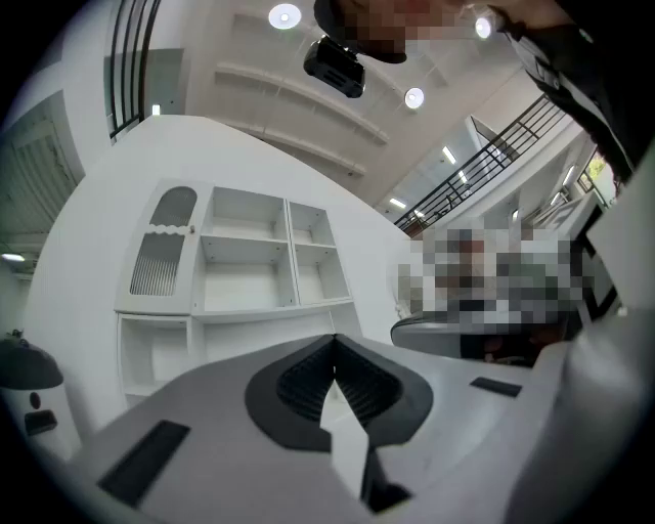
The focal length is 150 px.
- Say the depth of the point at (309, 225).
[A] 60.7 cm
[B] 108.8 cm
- B
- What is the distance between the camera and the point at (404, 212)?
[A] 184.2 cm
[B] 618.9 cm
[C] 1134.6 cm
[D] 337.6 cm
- B
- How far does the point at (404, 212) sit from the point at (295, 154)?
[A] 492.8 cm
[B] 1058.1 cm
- A
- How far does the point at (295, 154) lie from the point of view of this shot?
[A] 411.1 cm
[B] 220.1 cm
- A
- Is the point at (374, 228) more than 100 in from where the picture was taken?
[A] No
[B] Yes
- A
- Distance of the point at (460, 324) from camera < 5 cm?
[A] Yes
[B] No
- B
